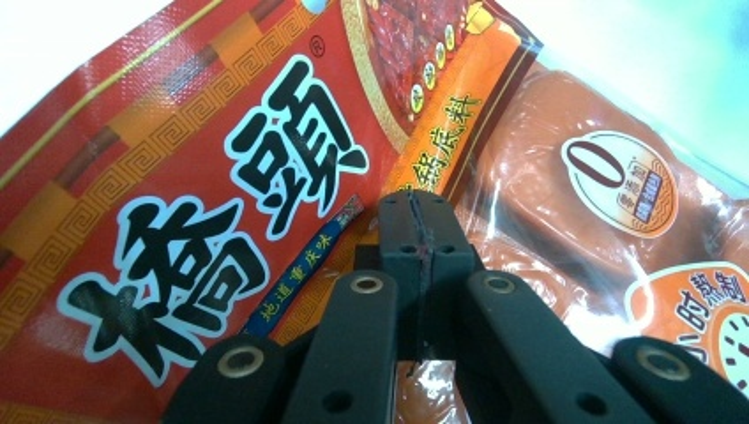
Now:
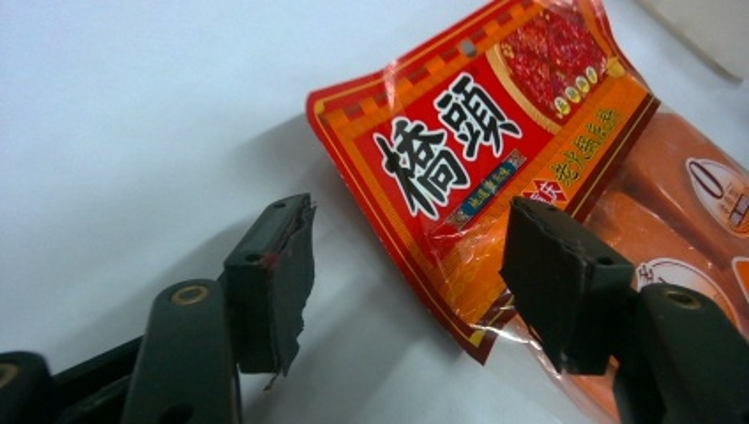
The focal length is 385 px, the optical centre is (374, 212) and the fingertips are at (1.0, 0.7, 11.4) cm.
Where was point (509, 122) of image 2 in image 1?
[356, 149]
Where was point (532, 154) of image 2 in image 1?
[371, 199]
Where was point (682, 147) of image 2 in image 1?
[560, 124]
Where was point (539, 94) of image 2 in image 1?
[398, 82]
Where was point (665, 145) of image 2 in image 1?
[533, 130]
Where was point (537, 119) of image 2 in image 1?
[389, 130]
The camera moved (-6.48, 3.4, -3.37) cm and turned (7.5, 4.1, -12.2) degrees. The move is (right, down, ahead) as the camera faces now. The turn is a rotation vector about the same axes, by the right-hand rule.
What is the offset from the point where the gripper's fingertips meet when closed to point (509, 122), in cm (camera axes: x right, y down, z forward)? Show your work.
Same point in image 1: (356, 149)
Lens distortion: small
Corrected for the turn = (356, 149) rotated by (-7.5, -4.1, 12.2) degrees = (337, 194)
Shift in x = 337 - 509 = -172 px
Pixels from centre = 337 - 374 = -37 px
Depth = (focal length × move right - pixels from centre × move ahead) / shift = (385 × (-6.48) - (-37) × (-3.37)) / (-172) = (-2494.8 - 124.69) / (-172) = -2619.49 / (-172) = 15.2 cm
Right of the camera = (x - centre x) × depth / focal length = (509 - 374) × 15.2 / 385 = 5.3 cm
Down from the camera = (y - centre y) × depth / focal length = (122 - 212) × 15.2 / 385 = -3.6 cm
Offset = (right, down, depth) - fingertips = (5.3, -3.6, 15.2) - (1.0, 0.7, 11.4) = (4.3, -4.3, 3.8) cm
Between the fingers? no
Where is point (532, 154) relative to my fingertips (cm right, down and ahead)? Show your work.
Same point in image 1: (371, 199)
Lens distortion: small
Corrected for the turn = (371, 199) rotated by (-7.5, -4.1, 12.2) degrees = (341, 246)
Shift in x = 341 - 532 = -191 px
Pixels from centre = 341 - 374 = -33 px
Depth = (focal length × move right - pixels from centre × move ahead) / shift = (385 × (-6.48) - (-33) × (-3.37)) / (-191) = (-2494.8 - 111.21) / (-191) = -2606.01 / (-191) = 13.6 cm
Right of the camera = (x - centre x) × depth / focal length = (532 - 374) × 13.6 / 385 = 5.6 cm
Down from the camera = (y - centre y) × depth / focal length = (154 - 212) × 13.6 / 385 = -2.0 cm
Offset = (right, down, depth) - fingertips = (5.6, -2.0, 13.6) - (1.0, 0.7, 11.4) = (4.6, -2.7, 2.2) cm
Between the fingers? no
